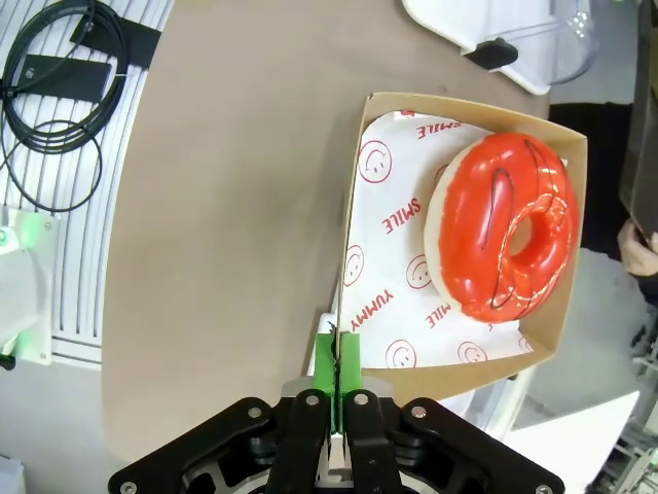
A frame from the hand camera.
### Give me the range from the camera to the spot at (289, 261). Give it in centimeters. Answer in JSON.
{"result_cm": 43}

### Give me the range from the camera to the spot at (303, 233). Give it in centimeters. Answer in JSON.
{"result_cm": 43}

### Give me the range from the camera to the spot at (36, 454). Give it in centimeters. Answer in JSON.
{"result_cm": 113}

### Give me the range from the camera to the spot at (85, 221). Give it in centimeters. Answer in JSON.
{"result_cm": 46}

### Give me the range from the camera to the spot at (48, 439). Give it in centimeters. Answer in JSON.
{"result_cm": 115}

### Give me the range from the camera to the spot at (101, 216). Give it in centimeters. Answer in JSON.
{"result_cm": 47}

